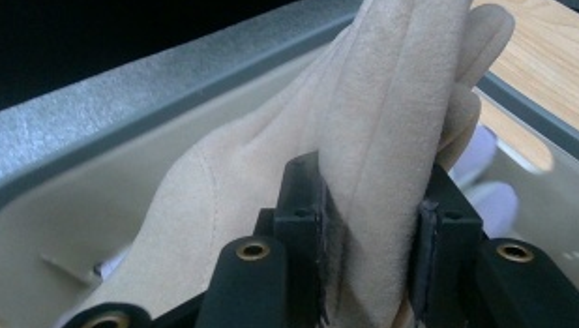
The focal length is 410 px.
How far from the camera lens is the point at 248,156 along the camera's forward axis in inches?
5.01

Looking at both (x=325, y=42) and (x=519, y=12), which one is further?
(x=519, y=12)

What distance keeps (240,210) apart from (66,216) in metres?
0.16

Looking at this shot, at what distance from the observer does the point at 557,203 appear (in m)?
0.20

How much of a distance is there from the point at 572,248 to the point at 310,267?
182 mm

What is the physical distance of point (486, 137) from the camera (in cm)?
20.6

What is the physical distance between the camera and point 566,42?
332 mm

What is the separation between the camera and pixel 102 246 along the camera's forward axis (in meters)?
0.25

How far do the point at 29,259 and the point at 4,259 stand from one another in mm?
12

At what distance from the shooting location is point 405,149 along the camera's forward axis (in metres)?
0.08

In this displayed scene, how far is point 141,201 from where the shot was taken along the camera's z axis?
0.25 meters

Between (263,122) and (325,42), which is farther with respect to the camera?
(325,42)

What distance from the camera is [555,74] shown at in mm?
312

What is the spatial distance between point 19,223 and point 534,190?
0.27 metres

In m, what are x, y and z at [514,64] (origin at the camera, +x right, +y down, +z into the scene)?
(0.186, -0.082, 0.324)

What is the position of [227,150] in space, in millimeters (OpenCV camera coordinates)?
(-19, -4, 131)

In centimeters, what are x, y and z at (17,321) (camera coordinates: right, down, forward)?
(-13.4, 7.8, 21.0)

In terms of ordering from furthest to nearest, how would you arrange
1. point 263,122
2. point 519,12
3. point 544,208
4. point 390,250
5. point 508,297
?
point 519,12
point 544,208
point 263,122
point 390,250
point 508,297

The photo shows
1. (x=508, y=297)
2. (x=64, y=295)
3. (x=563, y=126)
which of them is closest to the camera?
(x=508, y=297)

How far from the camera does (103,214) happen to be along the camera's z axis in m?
0.24

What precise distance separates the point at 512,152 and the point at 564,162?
0.03 meters

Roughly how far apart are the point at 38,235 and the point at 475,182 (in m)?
0.23

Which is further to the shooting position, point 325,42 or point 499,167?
point 325,42
